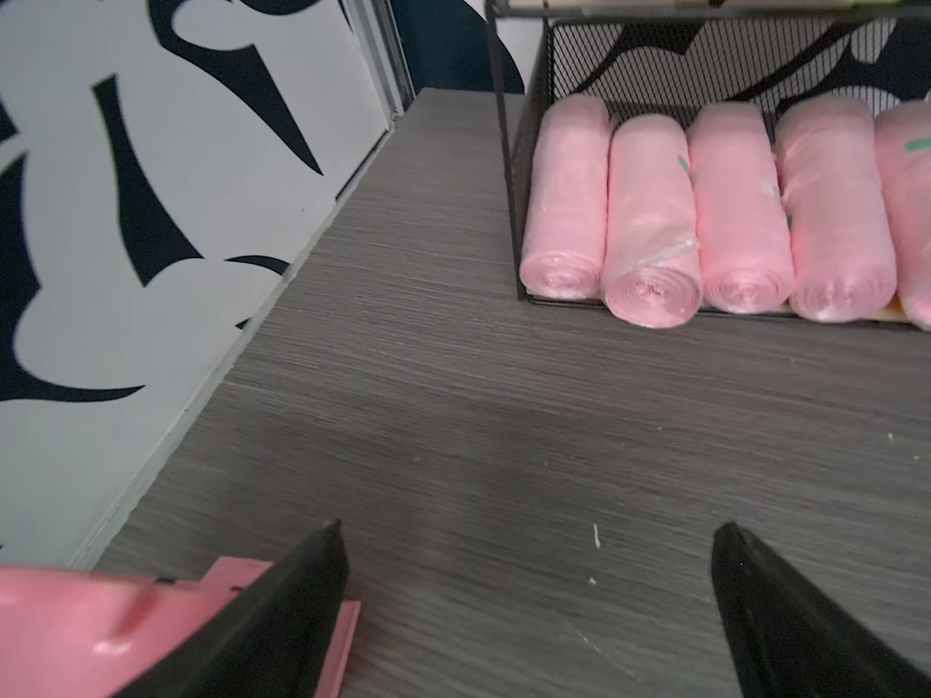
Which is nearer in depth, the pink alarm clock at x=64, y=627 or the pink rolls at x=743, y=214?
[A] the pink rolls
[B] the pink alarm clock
[B]
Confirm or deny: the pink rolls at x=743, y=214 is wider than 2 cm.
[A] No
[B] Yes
[B]
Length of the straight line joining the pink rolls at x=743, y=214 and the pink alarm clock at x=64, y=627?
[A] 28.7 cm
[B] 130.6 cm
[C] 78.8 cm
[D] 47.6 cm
[A]
